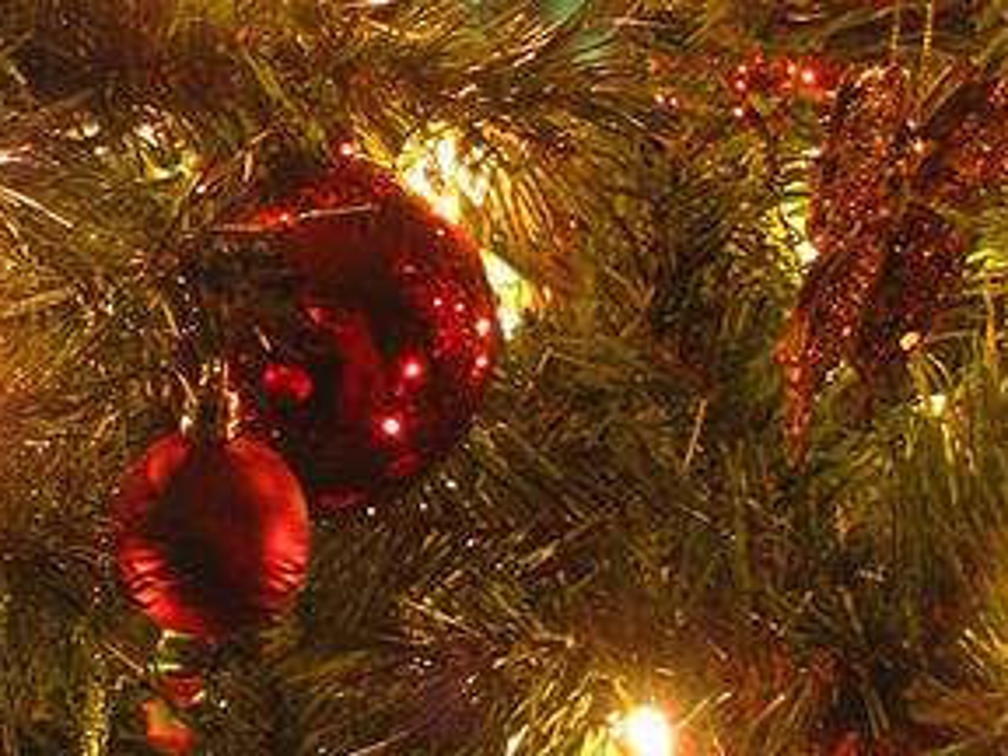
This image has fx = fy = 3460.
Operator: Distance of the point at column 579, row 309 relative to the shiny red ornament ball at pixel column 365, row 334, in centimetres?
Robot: about 8.7cm
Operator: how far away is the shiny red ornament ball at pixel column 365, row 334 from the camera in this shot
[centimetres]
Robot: about 62.4cm
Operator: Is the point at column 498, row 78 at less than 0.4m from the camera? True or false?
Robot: false
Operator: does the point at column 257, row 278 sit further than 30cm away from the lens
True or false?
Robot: true
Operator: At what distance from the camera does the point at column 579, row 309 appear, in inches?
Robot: about 27.3in
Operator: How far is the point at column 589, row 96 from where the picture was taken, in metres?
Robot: about 0.644m
